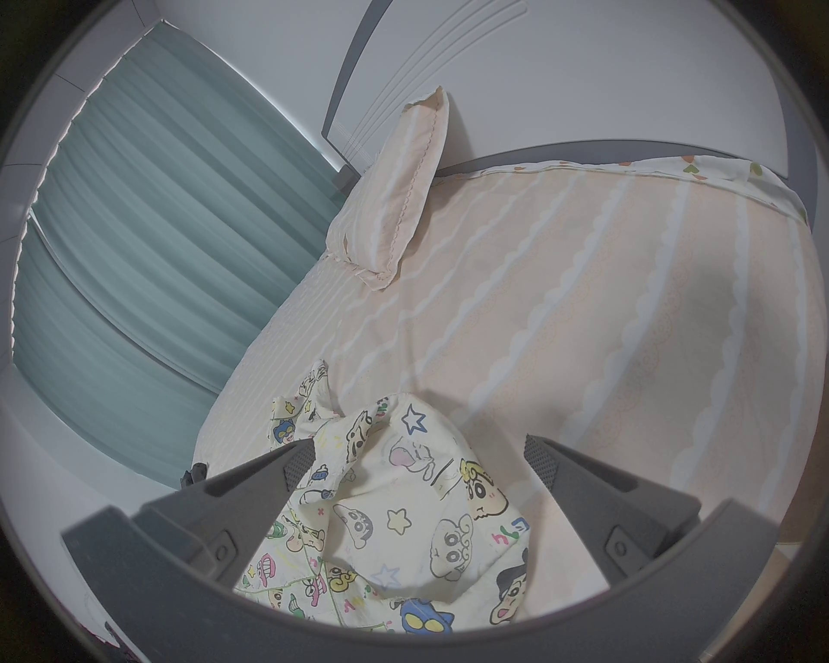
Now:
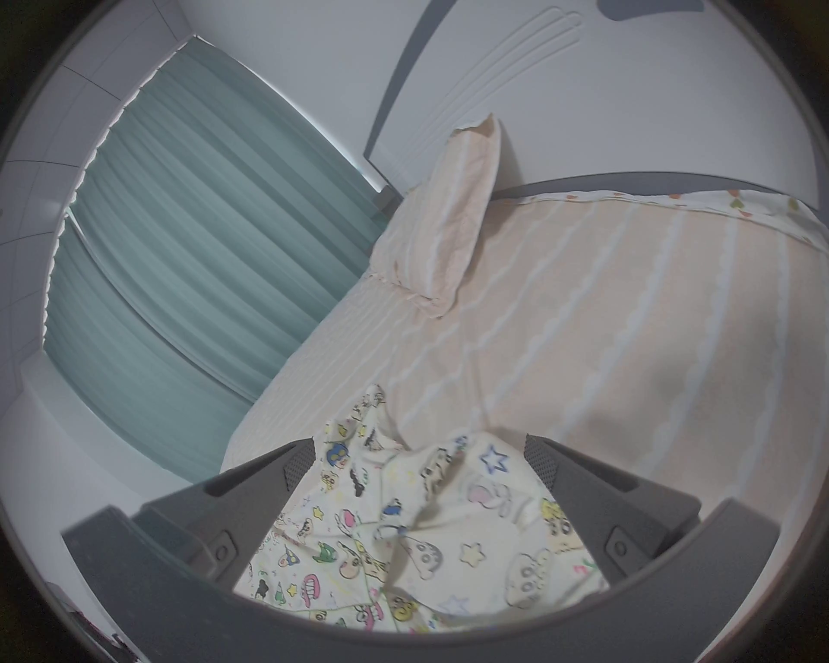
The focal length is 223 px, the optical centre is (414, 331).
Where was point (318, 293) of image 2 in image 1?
[278, 278]
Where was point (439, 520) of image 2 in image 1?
[369, 486]
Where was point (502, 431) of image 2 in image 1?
[429, 394]
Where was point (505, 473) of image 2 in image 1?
[424, 433]
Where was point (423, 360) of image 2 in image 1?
[364, 331]
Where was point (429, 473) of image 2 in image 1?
[352, 436]
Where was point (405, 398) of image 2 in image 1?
[345, 369]
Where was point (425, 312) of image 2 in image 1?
[369, 286]
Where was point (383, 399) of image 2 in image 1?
[326, 372]
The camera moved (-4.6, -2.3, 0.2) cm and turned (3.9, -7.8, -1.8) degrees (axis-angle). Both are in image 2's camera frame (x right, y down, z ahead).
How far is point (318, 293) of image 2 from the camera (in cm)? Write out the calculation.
In image 1: (278, 278)
Lens distortion: too large to triangulate
Estimated depth ~ 141.2 cm
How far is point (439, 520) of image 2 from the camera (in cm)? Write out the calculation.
In image 1: (369, 486)
Lens distortion: too large to triangulate
Estimated depth ~ 16.7 cm
